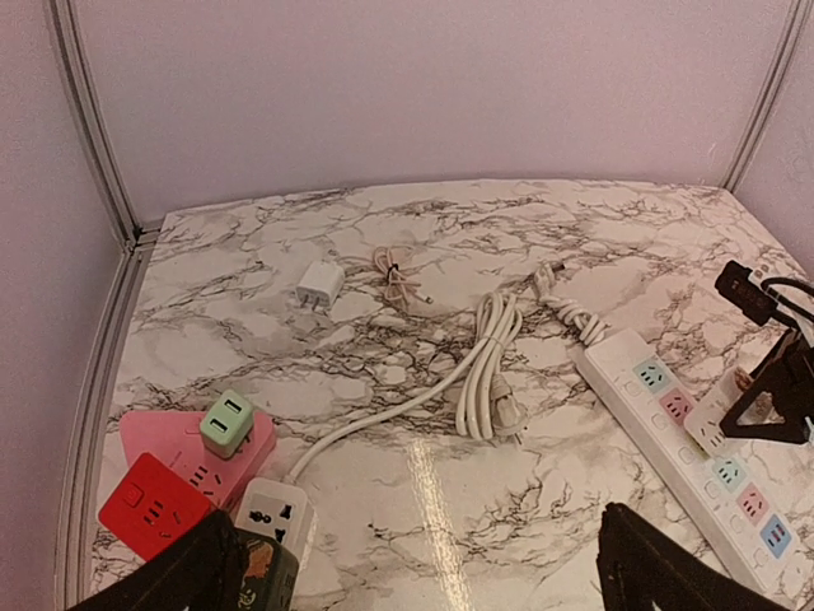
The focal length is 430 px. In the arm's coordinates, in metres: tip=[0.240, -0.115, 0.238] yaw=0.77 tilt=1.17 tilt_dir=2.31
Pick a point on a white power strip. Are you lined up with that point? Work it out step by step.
White power strip: at (744, 527)
Going straight down, the gripper lands at: (397, 602)
Gap right in the picture ≈ 0.304 m
Gap up in the picture ≈ 0.017 m
Picture right, in the arm's axes = (cos(yaw), sin(yaw)) = (cos(0.77), sin(0.77)) = (0.718, 0.696)
Picture up, in the arm's axes = (-sin(yaw), cos(yaw)) = (-0.696, 0.718)
Move = gap right * picture right + gap up * picture up = 0.304 * (0.718, 0.696) + 0.017 * (-0.696, 0.718) = (0.206, 0.224) m
Target = tip + move = (0.240, -0.115) + (0.206, 0.224) = (0.446, 0.109) m
Distance to move = sqrt(0.206^2 + 0.224^2) = 0.304 m
Lined up (within 0.02 m)? 0.304 >= 0.02, so no
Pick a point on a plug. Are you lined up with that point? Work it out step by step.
Plug: at (323, 279)
Going straight down, the gripper lands at: (397, 602)
Gap right in the picture ≈ -0.085 m
Gap up in the picture ≈ 0.308 m
Picture right, in the arm's axes = (cos(yaw), sin(yaw)) = (cos(0.77), sin(0.77)) = (0.718, 0.696)
Picture up, in the arm's axes = (-sin(yaw), cos(yaw)) = (-0.696, 0.718)
Move = gap right * picture right + gap up * picture up = -0.085 * (0.718, 0.696) + 0.308 * (-0.696, 0.718) = (-0.275, 0.162) m
Target = tip + move = (0.240, -0.115) + (-0.275, 0.162) = (-0.035, 0.047) m
Distance to move = sqrt((-0.275)^2 + 0.162^2) = 0.319 m
Lined up (within 0.02 m)? 0.319 >= 0.02, so no
